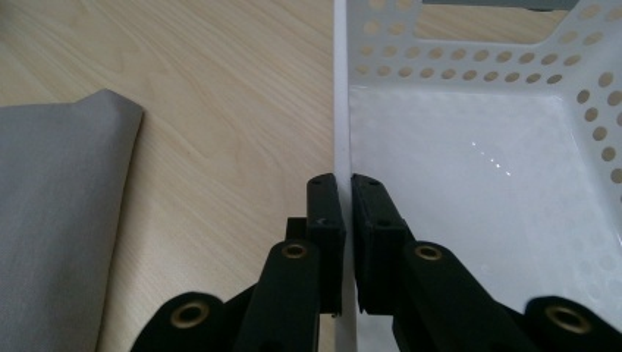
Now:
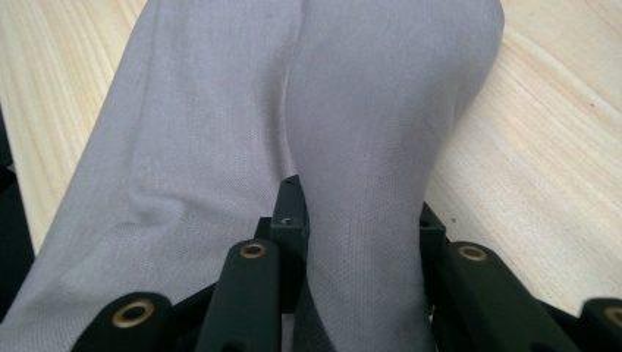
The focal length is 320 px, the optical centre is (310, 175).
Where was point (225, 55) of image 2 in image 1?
out of view
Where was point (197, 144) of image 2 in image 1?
out of view
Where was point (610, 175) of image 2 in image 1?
[191, 191]
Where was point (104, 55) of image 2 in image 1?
out of view
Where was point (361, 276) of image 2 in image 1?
out of view
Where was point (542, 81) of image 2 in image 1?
[164, 143]
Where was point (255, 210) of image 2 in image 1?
out of view
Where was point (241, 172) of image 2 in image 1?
out of view
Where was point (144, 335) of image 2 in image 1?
on the gripper
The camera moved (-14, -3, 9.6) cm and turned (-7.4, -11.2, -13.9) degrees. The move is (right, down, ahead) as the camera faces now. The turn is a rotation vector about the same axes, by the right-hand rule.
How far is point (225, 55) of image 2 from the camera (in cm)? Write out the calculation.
Match in image 1: out of view, so can't triangulate
Depth ≈ 14.7 cm
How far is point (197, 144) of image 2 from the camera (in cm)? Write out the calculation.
Match in image 1: out of view, so can't triangulate
Depth ≈ 12.6 cm
